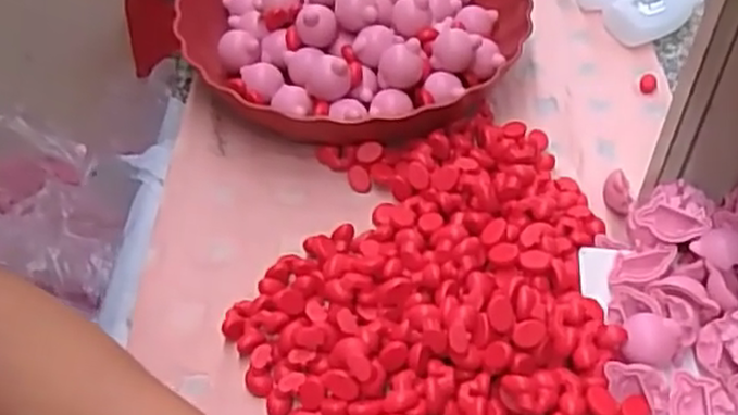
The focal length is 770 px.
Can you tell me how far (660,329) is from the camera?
15.22 inches

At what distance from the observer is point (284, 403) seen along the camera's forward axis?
0.394 m

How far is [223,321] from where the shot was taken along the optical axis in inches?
16.92

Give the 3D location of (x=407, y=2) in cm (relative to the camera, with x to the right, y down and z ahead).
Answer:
(2.7, -14.2, 54.2)

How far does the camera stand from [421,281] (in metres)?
0.413

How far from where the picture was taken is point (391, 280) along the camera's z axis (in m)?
0.414

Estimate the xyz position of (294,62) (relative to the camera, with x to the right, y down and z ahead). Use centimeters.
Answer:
(-5.1, -9.9, 53.7)

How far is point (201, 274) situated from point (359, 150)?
127 mm

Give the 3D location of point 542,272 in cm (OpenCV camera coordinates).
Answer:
(9.3, 3.5, 41.2)

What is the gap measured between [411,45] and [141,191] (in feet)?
0.658

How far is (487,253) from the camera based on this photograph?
42.1 centimetres

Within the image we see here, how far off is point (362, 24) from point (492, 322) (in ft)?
0.838

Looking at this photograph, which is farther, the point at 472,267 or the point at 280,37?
the point at 280,37

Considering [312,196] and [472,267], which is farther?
[312,196]

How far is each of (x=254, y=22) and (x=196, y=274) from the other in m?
0.210

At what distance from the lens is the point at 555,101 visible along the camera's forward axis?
547mm

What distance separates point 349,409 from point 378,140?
188mm

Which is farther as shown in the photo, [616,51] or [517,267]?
[616,51]

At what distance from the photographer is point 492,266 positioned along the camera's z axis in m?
0.417

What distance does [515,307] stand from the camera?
0.390 m

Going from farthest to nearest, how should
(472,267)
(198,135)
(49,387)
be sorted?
(198,135) > (472,267) > (49,387)

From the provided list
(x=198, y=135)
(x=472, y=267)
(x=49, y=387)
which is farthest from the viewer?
(x=198, y=135)

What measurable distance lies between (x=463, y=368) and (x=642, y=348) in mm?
92
